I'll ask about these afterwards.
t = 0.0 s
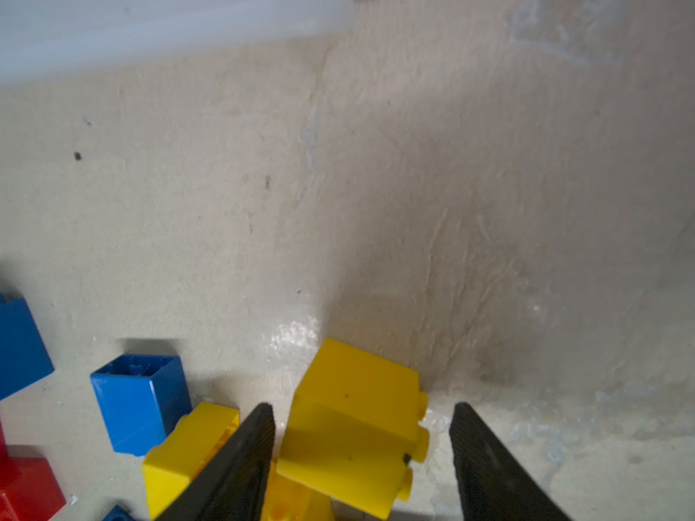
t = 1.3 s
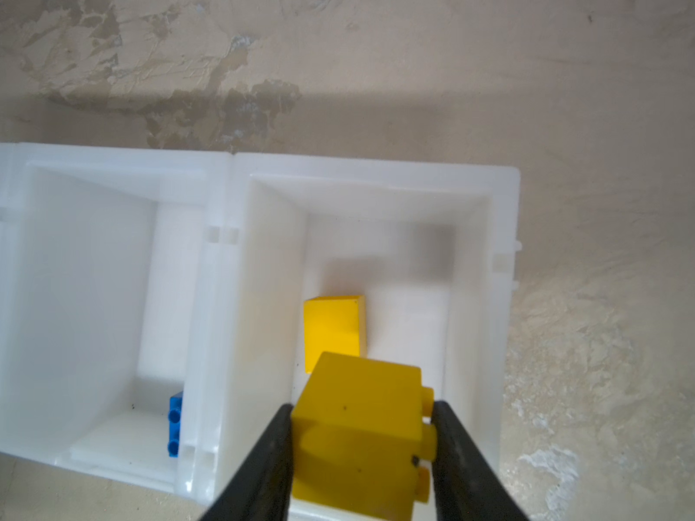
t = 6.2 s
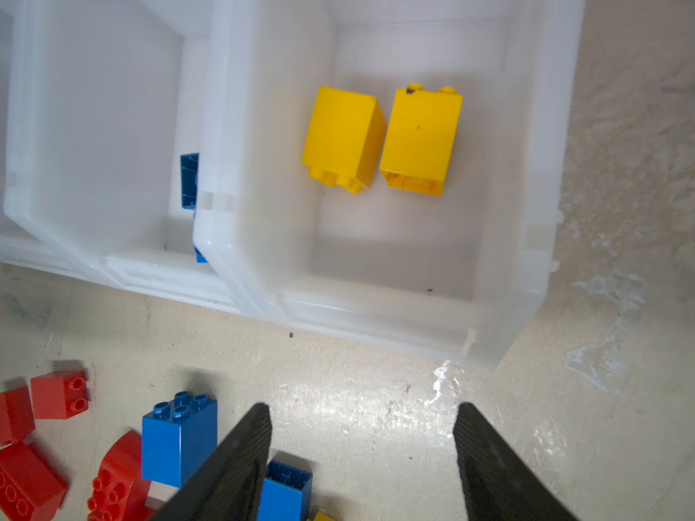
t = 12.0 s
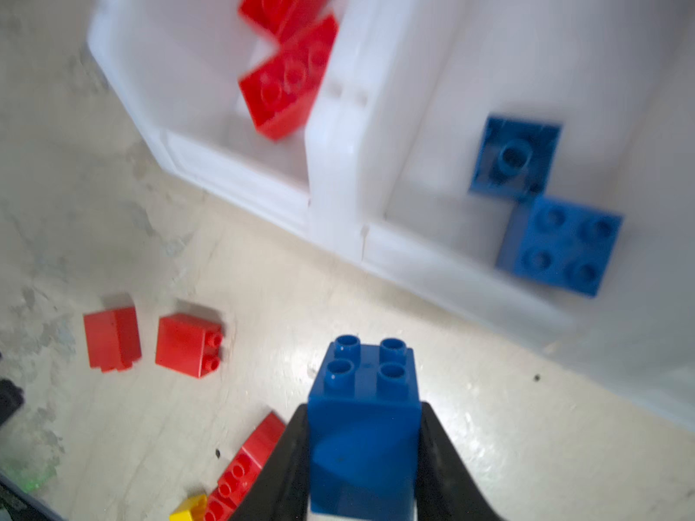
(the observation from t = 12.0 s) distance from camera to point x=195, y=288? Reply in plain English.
The distance from the camera to point x=195, y=288 comes out to 8.7 inches.

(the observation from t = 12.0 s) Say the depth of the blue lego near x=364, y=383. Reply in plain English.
Looking through the camera, the blue lego near x=364, y=383 is about 3.5 inches away.

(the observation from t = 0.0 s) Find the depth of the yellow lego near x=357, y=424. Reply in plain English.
The z-distance from the camera to the yellow lego near x=357, y=424 is 3.4 inches.

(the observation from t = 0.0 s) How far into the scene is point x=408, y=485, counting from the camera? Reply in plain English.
The estimated depth of point x=408, y=485 from the camera is 3.6 inches.

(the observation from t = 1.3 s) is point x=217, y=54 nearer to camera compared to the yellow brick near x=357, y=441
no

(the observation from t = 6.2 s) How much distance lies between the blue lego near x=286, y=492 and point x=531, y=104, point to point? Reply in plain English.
Going straight from the blue lego near x=286, y=492 to point x=531, y=104 covers 9.0 inches.

